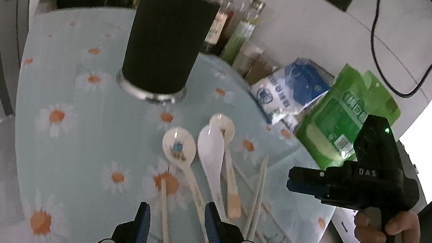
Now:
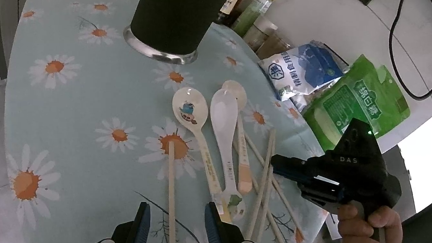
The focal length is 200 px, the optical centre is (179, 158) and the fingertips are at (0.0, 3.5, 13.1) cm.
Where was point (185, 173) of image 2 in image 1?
[177, 206]
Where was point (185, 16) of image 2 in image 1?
[169, 59]
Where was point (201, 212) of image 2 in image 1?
[193, 239]
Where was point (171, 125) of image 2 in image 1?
[163, 164]
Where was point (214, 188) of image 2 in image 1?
[203, 218]
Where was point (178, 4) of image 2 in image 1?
[161, 48]
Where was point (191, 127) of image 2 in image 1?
[181, 164]
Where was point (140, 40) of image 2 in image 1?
[132, 83]
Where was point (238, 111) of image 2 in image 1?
[225, 144]
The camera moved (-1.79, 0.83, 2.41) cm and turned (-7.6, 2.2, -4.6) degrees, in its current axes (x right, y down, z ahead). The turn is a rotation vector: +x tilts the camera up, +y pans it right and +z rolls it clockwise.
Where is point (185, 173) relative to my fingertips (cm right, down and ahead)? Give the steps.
In image 1: (177, 206)
Lens distortion: small
Without the rotation = (177, 206) rotated by (7.6, -2.2, 4.6) degrees = (167, 178)
Shift in x = 167 - 185 = -18 px
Pixels from centre = 167 - 179 = -12 px
Depth = (focal length · move right - pixels from centre · move ahead) / shift = (200 · (-1.79) - (-12) · 2.41) / (-18) = (-358 - (-28.92)) / (-18) = -329.08 / (-18) = 18.3 cm
Right of the camera = (x - centre x) · depth / focal length = (185 - 179) · 18.3 / 200 = 0.5 cm
Down from the camera = (y - centre y) · depth / focal length = (173 - 158) · 18.3 / 200 = 1.4 cm
From the fingertips = (right, down, depth) - fingertips = (0.5, 1.4, 18.3) - (0.0, 3.5, 13.1) = (0.5, -2.1, 5.2) cm
Is that point where the fingertips would close? no
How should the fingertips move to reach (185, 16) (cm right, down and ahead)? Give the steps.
In image 1: (169, 59)
Lens distortion: too large to triangulate
Depth ≈ 19.3 cm
Right of the camera ≈ 0.8 cm
Down from the camera ≈ -16.9 cm
From the fingertips = (right, down, depth) - fingertips = (0.8, -16.9, 19.3) - (0.0, 3.5, 13.1) = (0.8, -20.4, 6.2) cm
Is that point where the fingertips would close? no
